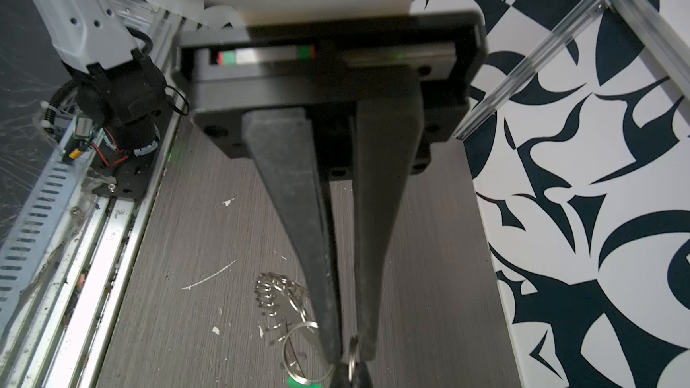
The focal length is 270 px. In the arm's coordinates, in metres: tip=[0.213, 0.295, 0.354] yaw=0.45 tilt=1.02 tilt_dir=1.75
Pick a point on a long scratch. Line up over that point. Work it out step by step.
Long scratch: pixel (191, 286)
Spot straight below the gripper: (249, 380)
Offset right in the picture ≈ -0.098 m
Offset up in the picture ≈ 0.113 m
Picture right, in the arm's axes = (cos(yaw), sin(yaw)) = (cos(0.45), sin(0.45)) = (0.900, 0.435)
Picture up, in the arm's axes = (-sin(yaw), cos(yaw)) = (-0.435, 0.900)
Move = offset right · picture right + offset up · picture up = -0.098 · (0.900, 0.435) + 0.113 · (-0.435, 0.900) = (-0.137, 0.059) m
Target = tip + move = (0.213, 0.295) + (-0.137, 0.059) = (0.076, 0.354) m
Distance to move = √((-0.137)² + 0.059²) = 0.149 m
Lined up before moving (within 0.02 m)? 0.149 ≥ 0.02, so no
